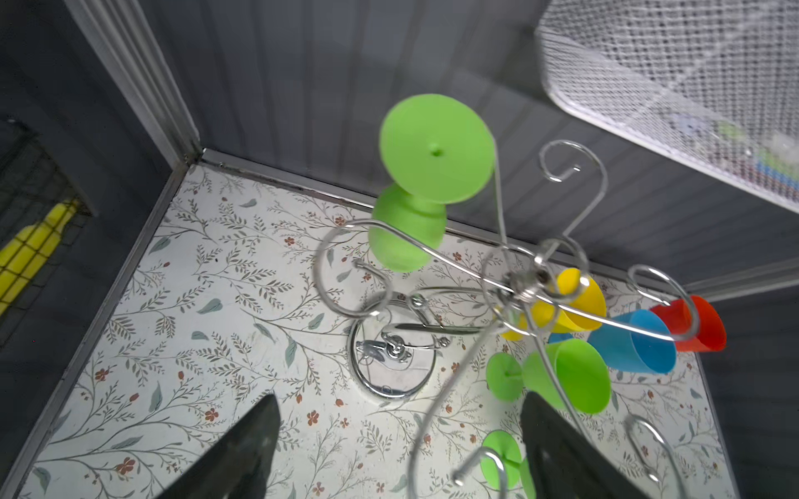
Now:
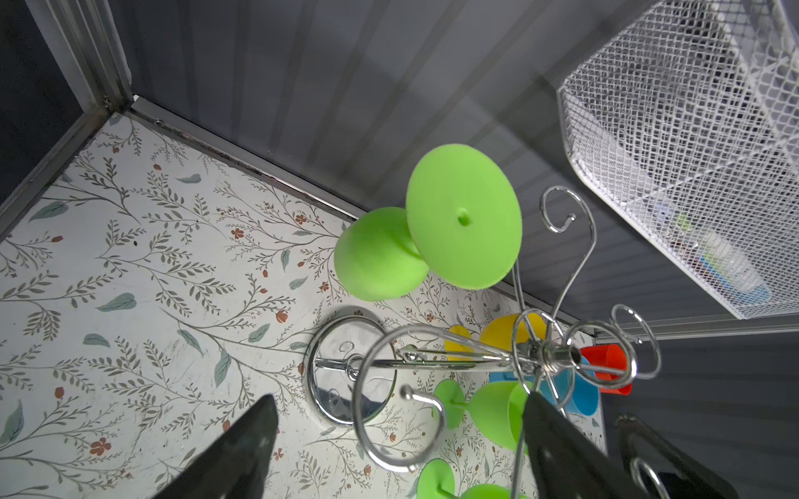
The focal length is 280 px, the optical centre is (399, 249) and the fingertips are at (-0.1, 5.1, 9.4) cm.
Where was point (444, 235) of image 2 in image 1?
[419, 167]
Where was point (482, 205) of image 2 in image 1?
[453, 138]
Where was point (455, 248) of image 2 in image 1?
[430, 176]
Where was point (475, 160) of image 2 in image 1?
[444, 103]
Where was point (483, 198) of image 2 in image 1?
[454, 133]
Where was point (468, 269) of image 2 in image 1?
[444, 190]
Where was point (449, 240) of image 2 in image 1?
[424, 170]
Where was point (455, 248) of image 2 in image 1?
[430, 176]
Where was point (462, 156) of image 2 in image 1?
[431, 102]
